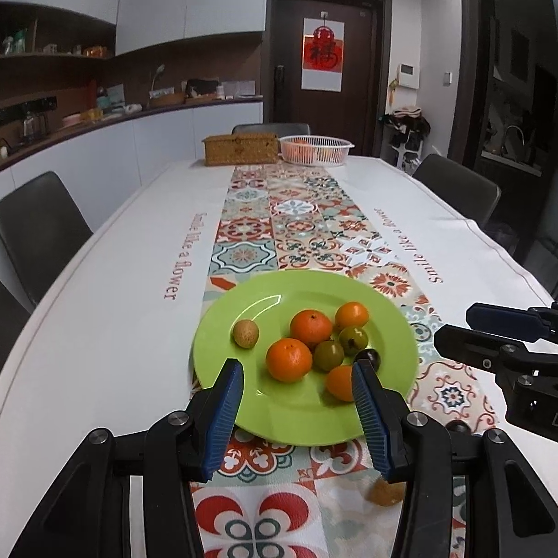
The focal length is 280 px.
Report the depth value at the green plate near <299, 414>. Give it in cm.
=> Approximately 21.5 cm.
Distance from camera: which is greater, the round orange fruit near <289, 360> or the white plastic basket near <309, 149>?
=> The white plastic basket sits farther back.
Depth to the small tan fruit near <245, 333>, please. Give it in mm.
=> I'd say 264 mm.
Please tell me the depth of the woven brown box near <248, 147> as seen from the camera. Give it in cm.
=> About 85.0 cm.
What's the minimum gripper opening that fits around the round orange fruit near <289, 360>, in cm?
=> It measures about 4.0 cm.
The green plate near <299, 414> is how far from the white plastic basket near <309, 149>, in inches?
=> Estimated: 33.1 in.
